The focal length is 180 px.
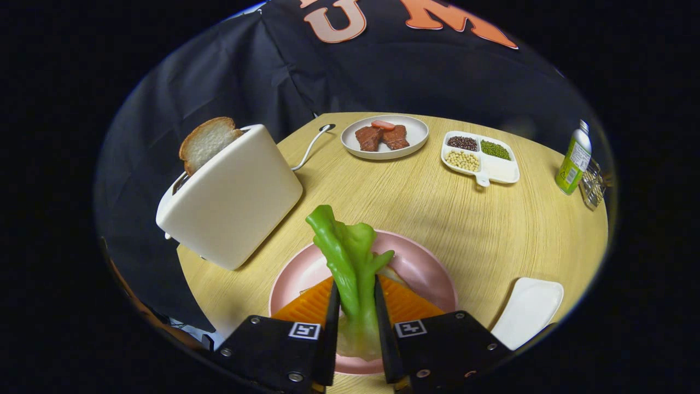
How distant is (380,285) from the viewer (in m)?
0.12

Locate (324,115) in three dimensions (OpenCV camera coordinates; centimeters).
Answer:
(-13.0, -42.5, 66.0)

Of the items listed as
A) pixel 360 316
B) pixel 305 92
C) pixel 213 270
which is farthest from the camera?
pixel 305 92

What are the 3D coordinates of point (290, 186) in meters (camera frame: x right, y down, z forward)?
(-0.104, -0.033, 0.274)

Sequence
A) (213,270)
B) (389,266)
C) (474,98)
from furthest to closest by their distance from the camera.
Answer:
1. (474,98)
2. (213,270)
3. (389,266)

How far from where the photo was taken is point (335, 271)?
0.401ft

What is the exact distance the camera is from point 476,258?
0.17 m

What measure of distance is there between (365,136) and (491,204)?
298 millimetres

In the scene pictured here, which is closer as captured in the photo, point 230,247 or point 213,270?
point 230,247

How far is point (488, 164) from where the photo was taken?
24.5 centimetres

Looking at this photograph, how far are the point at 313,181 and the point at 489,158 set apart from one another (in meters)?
0.35

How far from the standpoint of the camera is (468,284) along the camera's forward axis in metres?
0.15

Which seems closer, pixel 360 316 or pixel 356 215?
pixel 360 316

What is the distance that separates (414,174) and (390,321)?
26.8 cm

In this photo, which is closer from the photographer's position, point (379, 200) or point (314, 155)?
point (379, 200)

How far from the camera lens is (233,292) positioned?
0.21 metres

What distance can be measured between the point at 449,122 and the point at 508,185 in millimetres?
294

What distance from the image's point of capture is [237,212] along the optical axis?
0.668 ft

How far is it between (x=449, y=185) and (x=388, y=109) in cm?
58.9

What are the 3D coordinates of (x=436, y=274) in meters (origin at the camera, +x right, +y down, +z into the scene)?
(0.079, 0.079, 0.150)

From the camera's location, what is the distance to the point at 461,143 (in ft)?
1.00

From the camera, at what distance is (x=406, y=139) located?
369 mm

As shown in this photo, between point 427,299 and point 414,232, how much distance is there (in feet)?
0.33
